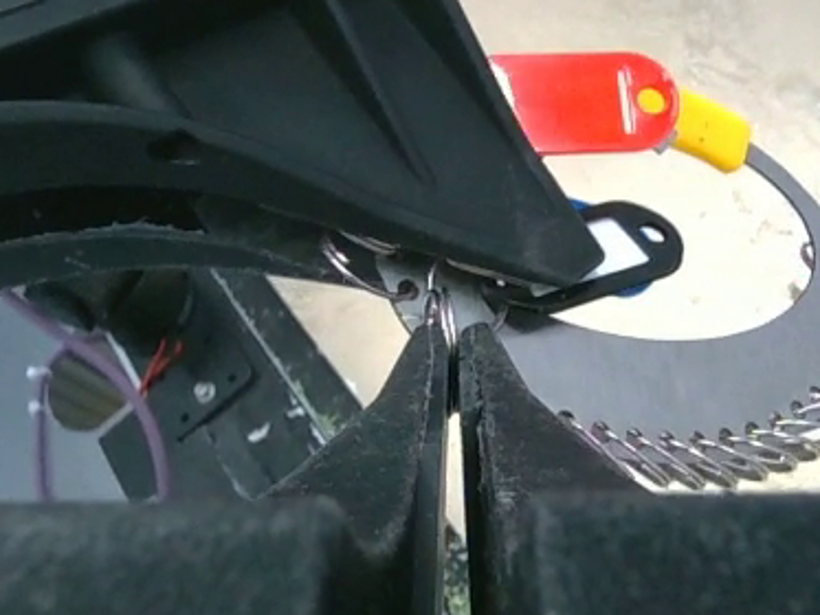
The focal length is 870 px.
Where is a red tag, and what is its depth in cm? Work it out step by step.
Location: (585, 97)
Opposite edges: (584, 53), (584, 152)
Apparent span = 152 − 53 = 99 px
True span ≈ 2.1 cm
Depth = focal length × true span / apparent span = 870 × 2.1 / 99 = 18.5 cm
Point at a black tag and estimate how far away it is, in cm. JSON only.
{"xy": [616, 251], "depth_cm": 17.2}
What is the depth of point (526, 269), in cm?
15.8
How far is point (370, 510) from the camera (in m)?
0.07
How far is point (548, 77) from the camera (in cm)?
17.6
